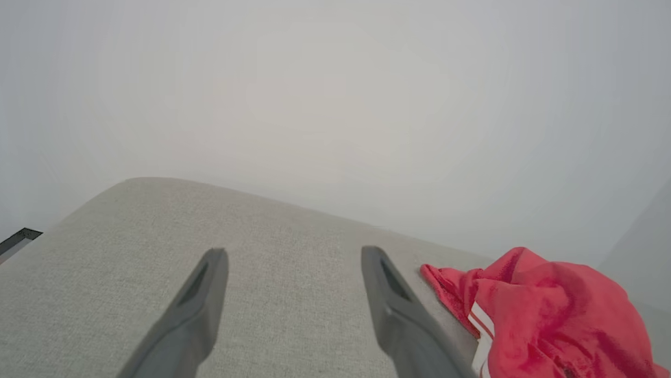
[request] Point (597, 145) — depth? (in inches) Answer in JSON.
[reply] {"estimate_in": 27}
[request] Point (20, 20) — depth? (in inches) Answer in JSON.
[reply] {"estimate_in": 22}
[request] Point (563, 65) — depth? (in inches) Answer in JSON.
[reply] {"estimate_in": 24}
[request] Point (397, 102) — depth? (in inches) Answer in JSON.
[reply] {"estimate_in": 25}
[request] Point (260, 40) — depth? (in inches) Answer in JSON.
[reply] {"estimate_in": 23}
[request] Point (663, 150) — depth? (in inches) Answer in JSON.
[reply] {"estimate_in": 27}
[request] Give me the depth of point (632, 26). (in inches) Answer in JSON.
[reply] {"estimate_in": 23}
